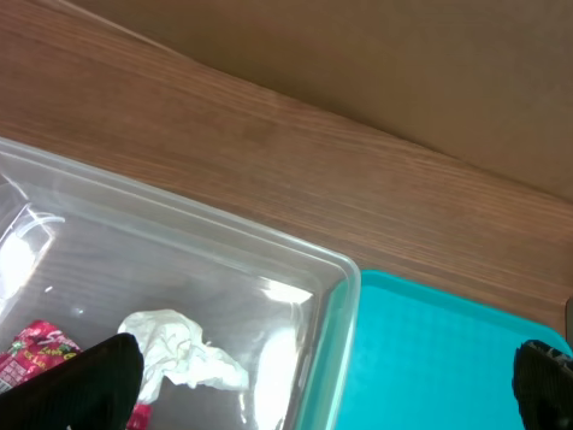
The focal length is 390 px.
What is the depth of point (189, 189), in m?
0.420
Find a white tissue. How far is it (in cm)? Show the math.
Pixel: (179, 359)
Edge pixels: (177, 312), (187, 385)
Apparent size = sqrt((187 - 177)**2 + (385 - 312)**2) = 74 px
Real size ~ 5.9 cm
Distance from the camera = focal length * real size / apparent size = 390 * 5.9 / 74 = 31.1 cm
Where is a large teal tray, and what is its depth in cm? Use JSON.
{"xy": [437, 343], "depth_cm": 42.6}
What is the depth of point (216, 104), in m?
0.467
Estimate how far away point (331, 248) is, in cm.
43.9
